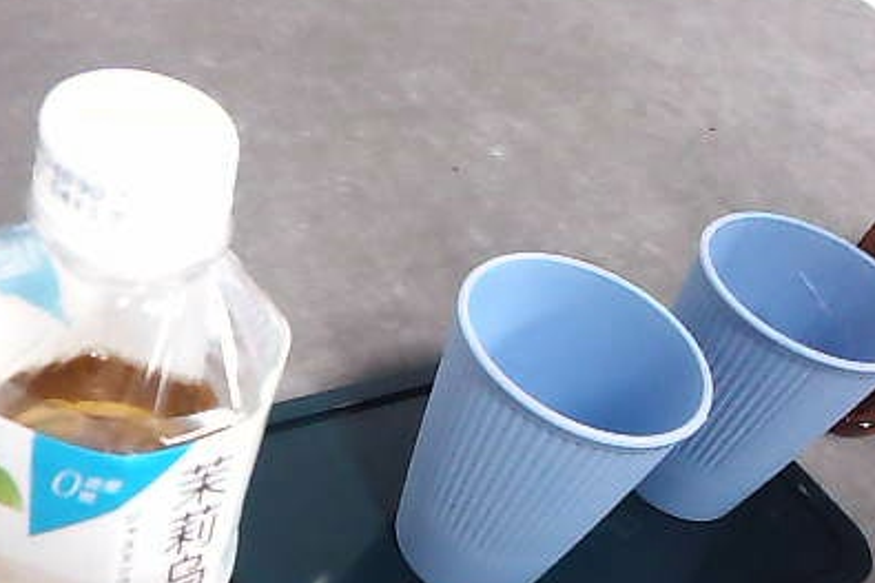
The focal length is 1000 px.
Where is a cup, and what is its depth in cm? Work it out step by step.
Pixel: (572, 380)
Edge pixels: (396, 527), (645, 293)
Size in the image = √((645 − 396)² + (527 − 293)²) = 342 px
True size ≈ 12.0 cm
Depth = focal length × true size / size in the image = 1000 × 12.0 / 342 = 35.1 cm
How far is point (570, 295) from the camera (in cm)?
34.4
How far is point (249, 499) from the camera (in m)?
0.376
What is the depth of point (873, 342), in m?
0.376
